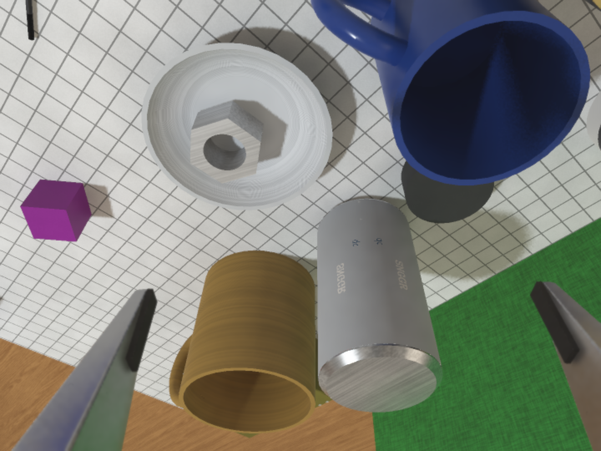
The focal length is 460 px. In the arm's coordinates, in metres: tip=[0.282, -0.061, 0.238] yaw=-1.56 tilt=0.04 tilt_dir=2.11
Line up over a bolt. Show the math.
Bolt: at (29, 19)
Where the gripper would land: (327, 21)
Gap right in the picture ≈ -0.153 m
Gap up in the picture ≈ 0.003 m
Picture right, in the arm's axes = (cos(yaw), sin(yaw)) = (cos(-1.56), sin(-1.56)) = (0.011, -1.000)
Picture up, in the arm's axes = (-sin(yaw), cos(yaw)) = (1.000, 0.011)
Move = gap right · picture right + gap up · picture up = -0.153 · (0.011, -1.000) + 0.003 · (1.000, 0.011) = (0.001, 0.153) m
Target = tip + move = (0.282, -0.061) + (0.001, 0.153) = (0.283, 0.092) m
Length of the move = √(0.001² + 0.153²) = 0.153 m
Lined up already (within 0.02 m)? 0.153 ≥ 0.02, so no
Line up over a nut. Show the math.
Nut: at (220, 158)
Where the gripper would land: (327, 21)
Gap right in the picture ≈ -0.063 m
Gap up in the picture ≈ -0.074 m
Picture right, in the arm's axes = (cos(yaw), sin(yaw)) = (cos(-1.56), sin(-1.56)) = (0.011, -1.000)
Picture up, in the arm's axes = (-sin(yaw), cos(yaw)) = (1.000, 0.011)
Move = gap right · picture right + gap up · picture up = -0.063 · (0.011, -1.000) + (-0.074) · (1.000, 0.011) = (-0.075, 0.062) m
Target = tip + move = (0.282, -0.061) + (-0.075, 0.062) = (0.207, 0.001) m
Length of the move = √((-0.075)² + 0.062²) = 0.097 m
Lined up already (within 0.02 m)? 0.097 ≥ 0.02, so no
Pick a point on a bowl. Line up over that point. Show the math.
Bowl: at (258, 94)
Where the gripper would land: (327, 21)
Gap right in the picture ≈ -0.038 m
Gap up in the picture ≈ -0.039 m
Picture right, in the arm's axes = (cos(yaw), sin(yaw)) = (cos(-1.56), sin(-1.56)) = (0.011, -1.000)
Picture up, in the arm's axes = (-sin(yaw), cos(yaw)) = (1.000, 0.011)
Move = gap right · picture right + gap up · picture up = -0.038 · (0.011, -1.000) + (-0.039) · (1.000, 0.011) = (-0.039, 0.038) m
Target = tip + move = (0.282, -0.061) + (-0.039, 0.038) = (0.243, -0.023) m
Length of the move = √((-0.039)² + 0.038²) = 0.054 m
Lined up already (within 0.02 m)? 0.054 ≥ 0.02, so no
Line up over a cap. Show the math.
Cap: at (441, 197)
Where the gripper would land: (327, 21)
Gap right in the picture ≈ 0.074 m
Gap up in the picture ≈ -0.100 m
Picture right, in the arm's axes = (cos(yaw), sin(yaw)) = (cos(-1.56), sin(-1.56)) = (0.011, -1.000)
Picture up, in the arm's axes = (-sin(yaw), cos(yaw)) = (1.000, 0.011)
Move = gap right · picture right + gap up · picture up = 0.074 · (0.011, -1.000) + (-0.100) · (1.000, 0.011) = (-0.099, -0.075) m
Target = tip + move = (0.282, -0.061) + (-0.099, -0.075) = (0.183, -0.136) m
Length of the move = √((-0.099)² + (-0.075)²) = 0.124 m
Lined up already (within 0.02 m)? 0.124 ≥ 0.02, so no
